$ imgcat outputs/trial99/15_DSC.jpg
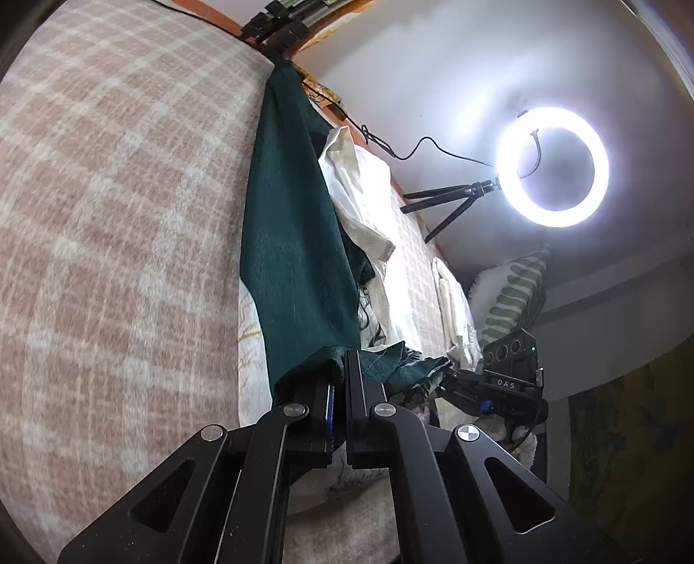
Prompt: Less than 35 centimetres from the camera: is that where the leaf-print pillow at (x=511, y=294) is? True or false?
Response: false

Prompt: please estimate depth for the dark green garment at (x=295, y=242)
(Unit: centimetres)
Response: 18.0 centimetres

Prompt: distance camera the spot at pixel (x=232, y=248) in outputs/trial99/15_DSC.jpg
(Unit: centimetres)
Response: 14.6 centimetres

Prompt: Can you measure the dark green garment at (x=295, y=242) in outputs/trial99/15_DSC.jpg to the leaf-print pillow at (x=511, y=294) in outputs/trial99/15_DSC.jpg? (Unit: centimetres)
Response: 87.8 centimetres

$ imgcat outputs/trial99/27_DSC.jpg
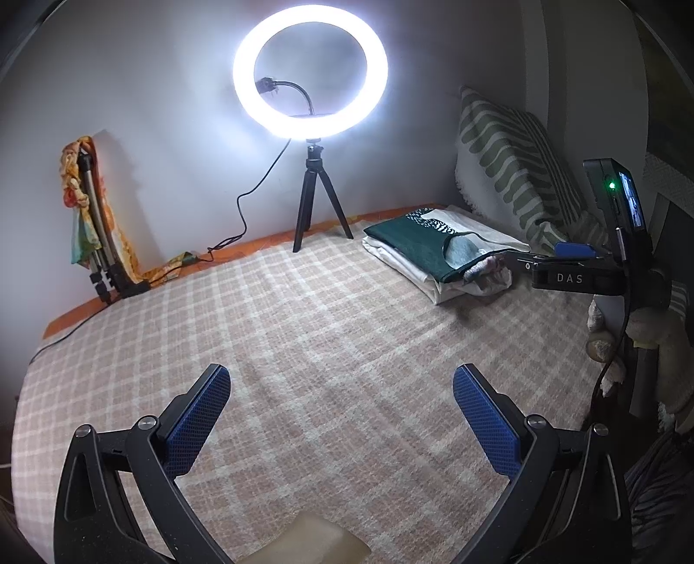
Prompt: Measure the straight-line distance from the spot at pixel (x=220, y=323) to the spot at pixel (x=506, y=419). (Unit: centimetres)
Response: 36.3 centimetres

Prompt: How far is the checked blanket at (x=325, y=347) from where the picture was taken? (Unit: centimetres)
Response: 31.6 centimetres

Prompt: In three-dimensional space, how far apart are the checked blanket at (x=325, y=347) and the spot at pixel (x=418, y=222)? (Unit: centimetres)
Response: 30.1 centimetres

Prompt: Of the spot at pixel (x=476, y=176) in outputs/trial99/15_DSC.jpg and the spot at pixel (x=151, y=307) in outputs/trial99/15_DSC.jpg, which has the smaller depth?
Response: the spot at pixel (x=151, y=307) in outputs/trial99/15_DSC.jpg

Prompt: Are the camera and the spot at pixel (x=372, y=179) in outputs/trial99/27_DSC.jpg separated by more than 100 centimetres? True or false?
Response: false

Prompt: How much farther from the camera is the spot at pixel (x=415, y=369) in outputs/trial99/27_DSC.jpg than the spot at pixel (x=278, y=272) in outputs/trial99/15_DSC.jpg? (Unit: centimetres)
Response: 13.0 centimetres

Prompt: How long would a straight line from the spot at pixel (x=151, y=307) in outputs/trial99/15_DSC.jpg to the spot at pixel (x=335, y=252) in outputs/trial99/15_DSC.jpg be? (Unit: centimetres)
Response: 12.9 centimetres

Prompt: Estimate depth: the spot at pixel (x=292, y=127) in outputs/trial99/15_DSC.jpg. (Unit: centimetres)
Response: 21.6 centimetres

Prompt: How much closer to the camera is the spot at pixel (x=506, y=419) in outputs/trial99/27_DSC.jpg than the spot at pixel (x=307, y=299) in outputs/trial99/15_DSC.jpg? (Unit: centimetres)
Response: 10.9 centimetres

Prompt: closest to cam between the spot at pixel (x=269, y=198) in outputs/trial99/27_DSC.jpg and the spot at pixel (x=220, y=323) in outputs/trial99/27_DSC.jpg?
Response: the spot at pixel (x=220, y=323) in outputs/trial99/27_DSC.jpg

